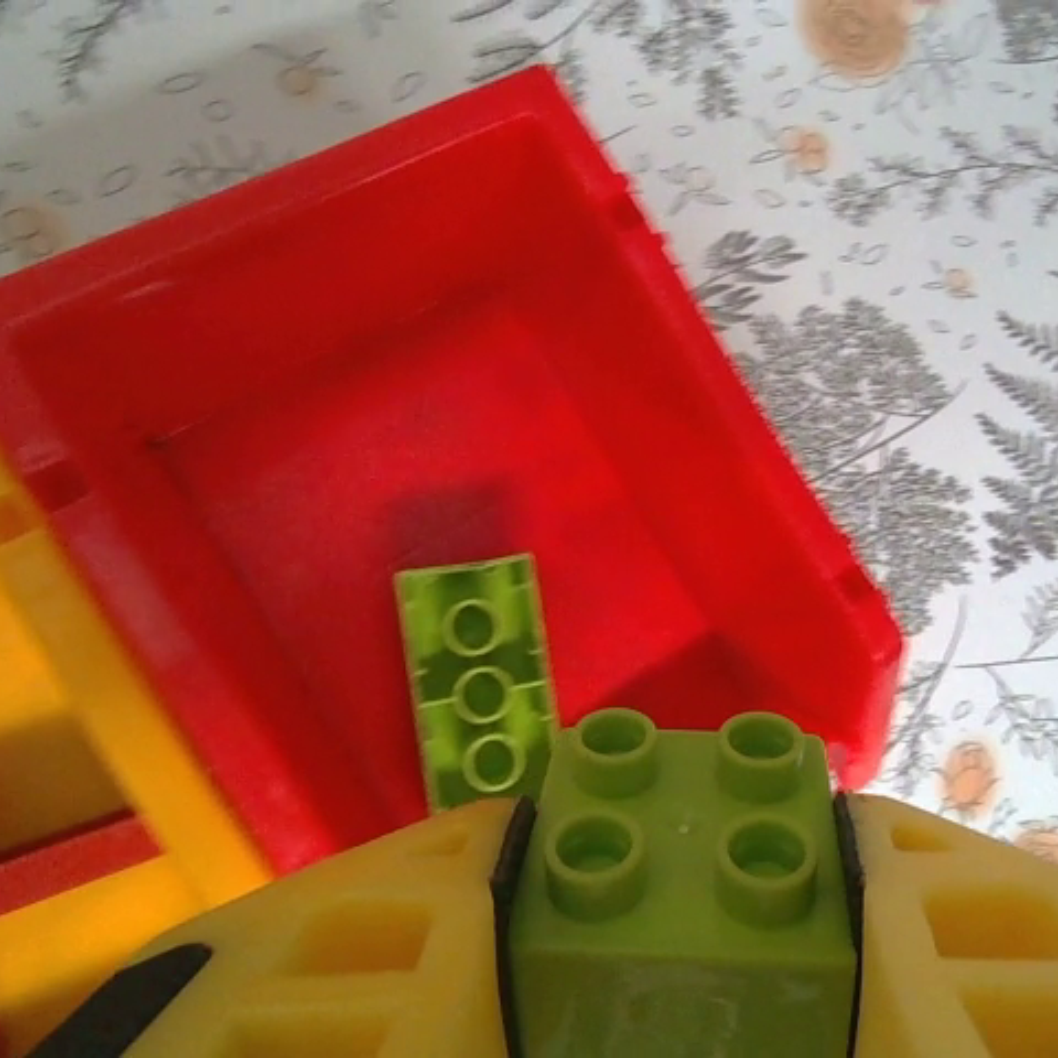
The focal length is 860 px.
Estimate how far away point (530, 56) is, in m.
0.25
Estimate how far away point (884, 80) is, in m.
0.29
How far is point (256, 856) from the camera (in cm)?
14.0
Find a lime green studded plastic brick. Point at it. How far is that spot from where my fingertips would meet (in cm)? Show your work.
Where the fingertips would meet: at (676, 844), depth ≈ 9.4 cm
Lime green studded plastic brick: at (472, 629), depth ≈ 20.5 cm
Forward = object depth - fingertip depth = 20.5 - 9.4 = 11.1 cm
Right of the fingertips ≈ -4.7 cm
Down from the fingertips ≈ -1.1 cm
Total distance = sqrt(forward^2 + right^2 + down^2) = sqrt(11.1^2 + (-4.7)^2 + (-1.1)^2) = 12.1 cm
